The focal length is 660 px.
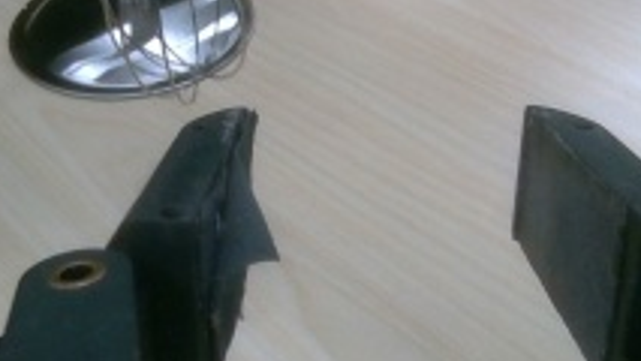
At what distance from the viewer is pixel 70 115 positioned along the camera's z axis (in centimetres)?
34.6

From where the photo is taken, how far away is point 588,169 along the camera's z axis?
7.8cm

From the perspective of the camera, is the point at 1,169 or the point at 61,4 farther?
the point at 61,4

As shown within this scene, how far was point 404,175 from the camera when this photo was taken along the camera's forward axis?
12.69 inches

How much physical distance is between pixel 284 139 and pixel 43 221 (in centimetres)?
12.0

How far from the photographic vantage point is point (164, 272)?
0.073 meters

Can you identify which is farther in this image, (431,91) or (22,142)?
(431,91)

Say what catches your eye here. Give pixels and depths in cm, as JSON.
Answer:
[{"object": "metal dish", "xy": [130, 31], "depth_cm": 38.5}]

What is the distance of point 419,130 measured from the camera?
1.129 feet

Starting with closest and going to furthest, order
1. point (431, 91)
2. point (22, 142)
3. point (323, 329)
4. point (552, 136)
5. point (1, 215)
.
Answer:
point (552, 136), point (323, 329), point (1, 215), point (22, 142), point (431, 91)

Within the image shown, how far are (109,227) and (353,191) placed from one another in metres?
0.113

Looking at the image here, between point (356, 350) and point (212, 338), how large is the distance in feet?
0.632

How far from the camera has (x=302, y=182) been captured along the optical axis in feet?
1.046

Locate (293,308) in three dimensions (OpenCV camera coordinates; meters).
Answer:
(-0.011, 0.051, 0.273)

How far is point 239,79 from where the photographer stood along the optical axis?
0.368 meters

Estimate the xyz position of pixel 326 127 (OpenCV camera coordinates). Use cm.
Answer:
(0.3, -2.8, 34.4)

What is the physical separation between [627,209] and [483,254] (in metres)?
0.227

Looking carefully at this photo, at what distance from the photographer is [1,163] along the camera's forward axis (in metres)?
0.321
